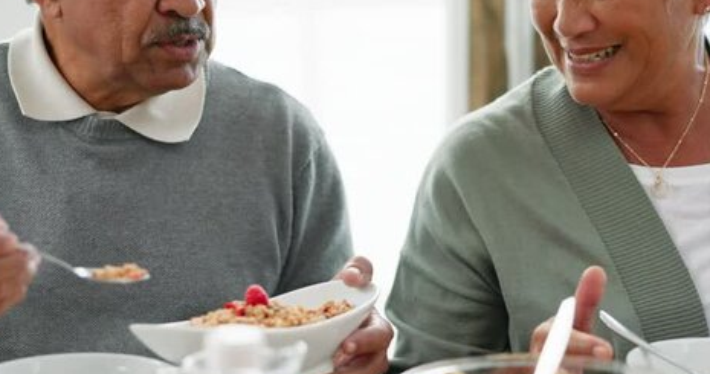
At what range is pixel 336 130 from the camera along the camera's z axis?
354cm

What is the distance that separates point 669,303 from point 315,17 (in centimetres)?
175

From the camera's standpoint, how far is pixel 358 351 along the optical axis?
169cm

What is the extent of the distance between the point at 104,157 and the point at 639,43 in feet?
2.44

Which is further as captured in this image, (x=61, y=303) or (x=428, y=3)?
(x=428, y=3)

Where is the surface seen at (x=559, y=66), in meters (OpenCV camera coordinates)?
(0.28, -0.17, 1.97)

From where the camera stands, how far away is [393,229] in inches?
141

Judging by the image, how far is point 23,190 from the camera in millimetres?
1953

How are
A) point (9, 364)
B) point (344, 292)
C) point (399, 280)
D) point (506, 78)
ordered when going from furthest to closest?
point (506, 78) → point (399, 280) → point (344, 292) → point (9, 364)

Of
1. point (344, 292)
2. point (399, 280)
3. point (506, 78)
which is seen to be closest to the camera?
point (344, 292)

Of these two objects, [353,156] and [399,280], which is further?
[353,156]

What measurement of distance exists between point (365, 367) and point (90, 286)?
0.42 meters

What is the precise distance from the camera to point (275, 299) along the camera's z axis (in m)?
1.74

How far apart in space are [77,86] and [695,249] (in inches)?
35.0

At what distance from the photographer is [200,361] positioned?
111cm

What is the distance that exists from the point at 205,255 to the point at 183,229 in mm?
46

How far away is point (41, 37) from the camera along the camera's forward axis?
206 centimetres

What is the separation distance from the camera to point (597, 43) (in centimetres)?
190

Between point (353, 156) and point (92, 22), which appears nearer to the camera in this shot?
point (92, 22)

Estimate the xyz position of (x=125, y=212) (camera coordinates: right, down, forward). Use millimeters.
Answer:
(-312, 35, 1963)

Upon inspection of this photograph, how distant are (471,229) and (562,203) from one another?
0.13 meters

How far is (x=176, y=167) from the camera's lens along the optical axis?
2.01 m

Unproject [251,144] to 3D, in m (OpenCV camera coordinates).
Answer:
(-0.15, -0.06, 2.06)
